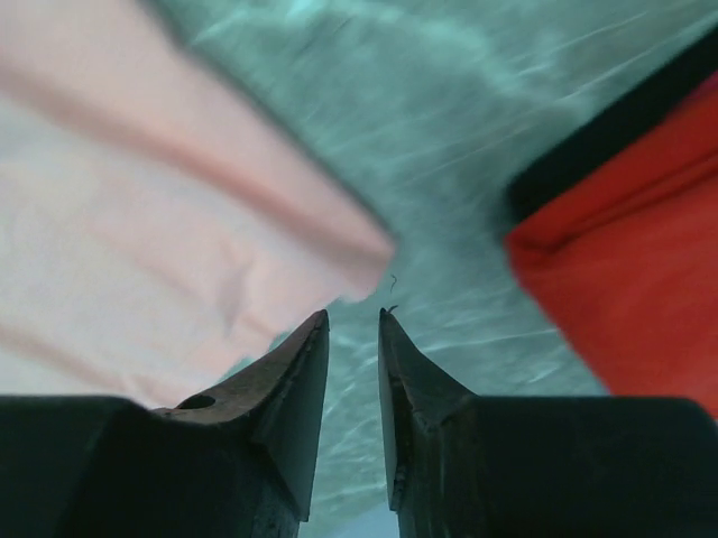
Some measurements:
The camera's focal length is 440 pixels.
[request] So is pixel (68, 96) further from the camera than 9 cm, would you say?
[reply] Yes
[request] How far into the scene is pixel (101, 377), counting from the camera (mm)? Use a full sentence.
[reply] Pixel (101, 377) has a depth from the camera of 275 mm.
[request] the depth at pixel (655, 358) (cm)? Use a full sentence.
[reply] Along the camera's viewing axis, pixel (655, 358) is 22.7 cm out.
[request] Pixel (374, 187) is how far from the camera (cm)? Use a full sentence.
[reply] The range from the camera to pixel (374, 187) is 22.6 cm.
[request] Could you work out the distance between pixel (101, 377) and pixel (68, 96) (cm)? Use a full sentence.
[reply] In the real scene, pixel (101, 377) and pixel (68, 96) are separated by 17.5 cm, point to point.
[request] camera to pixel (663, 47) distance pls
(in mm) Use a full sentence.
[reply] The camera is separated from pixel (663, 47) by 205 mm.
